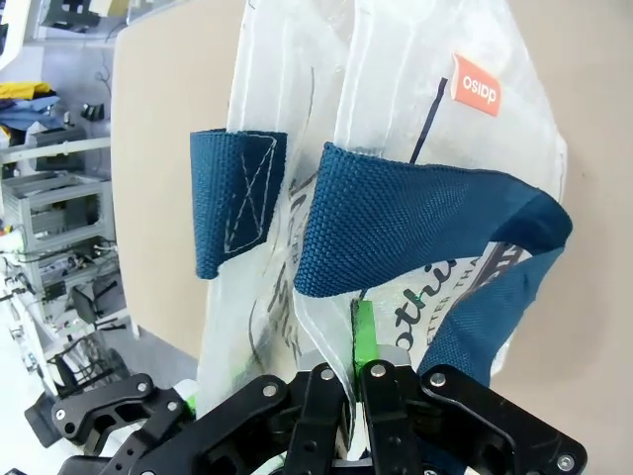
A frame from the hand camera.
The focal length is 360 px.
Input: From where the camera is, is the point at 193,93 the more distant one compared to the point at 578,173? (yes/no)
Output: yes
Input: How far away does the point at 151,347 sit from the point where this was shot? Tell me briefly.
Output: The camera is 244.6 centimetres from the point at 151,347.
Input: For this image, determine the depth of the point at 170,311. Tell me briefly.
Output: The camera is 60.9 centimetres from the point at 170,311.
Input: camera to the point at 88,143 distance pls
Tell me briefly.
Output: About 194.3 centimetres from the camera.
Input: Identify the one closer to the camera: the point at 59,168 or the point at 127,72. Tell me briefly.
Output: The point at 127,72 is the nearer one.
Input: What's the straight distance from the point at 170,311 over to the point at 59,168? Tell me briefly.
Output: Roughly 249.4 centimetres.
